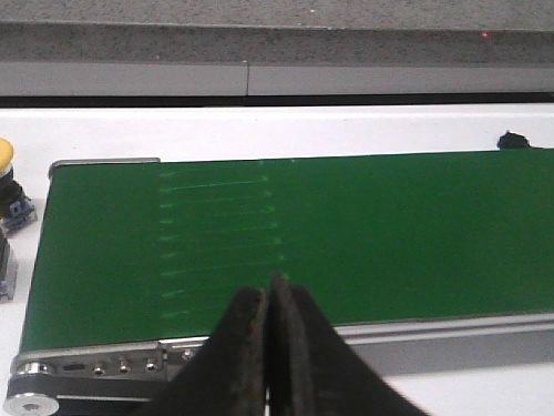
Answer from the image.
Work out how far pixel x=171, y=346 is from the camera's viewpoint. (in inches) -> 12.2in
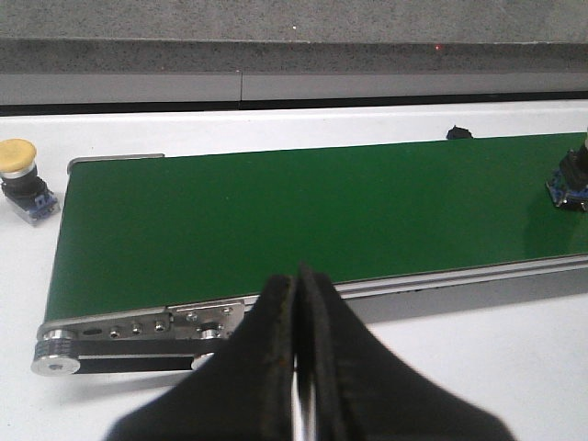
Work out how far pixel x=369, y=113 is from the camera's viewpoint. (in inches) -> 23.4in
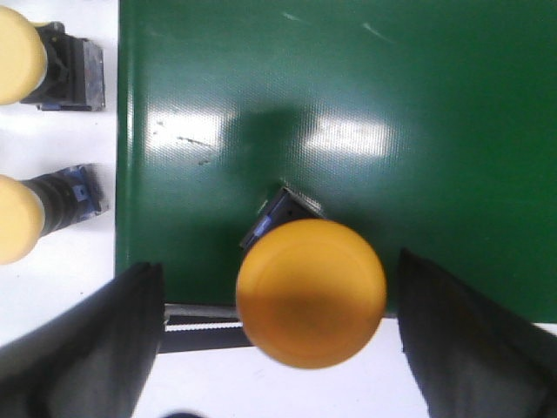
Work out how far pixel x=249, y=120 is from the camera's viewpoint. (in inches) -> 6.8in
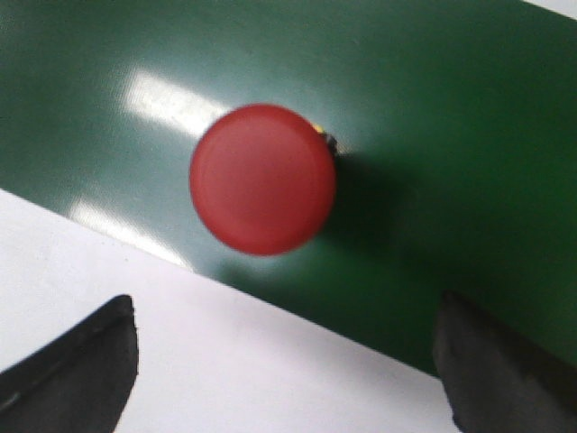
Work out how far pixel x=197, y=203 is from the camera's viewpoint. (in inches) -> 3.9in
